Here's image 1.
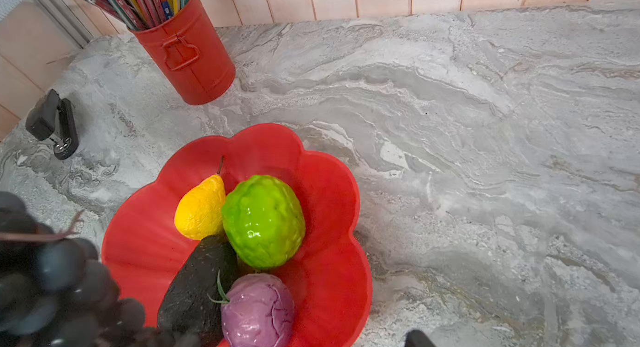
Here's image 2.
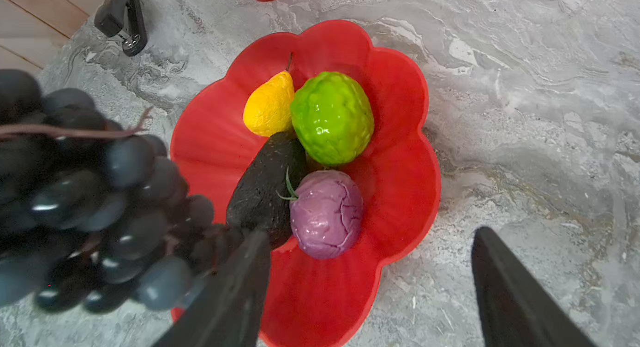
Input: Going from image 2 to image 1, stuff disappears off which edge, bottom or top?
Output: Bottom.
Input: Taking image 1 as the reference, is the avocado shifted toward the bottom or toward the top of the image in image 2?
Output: Toward the top.
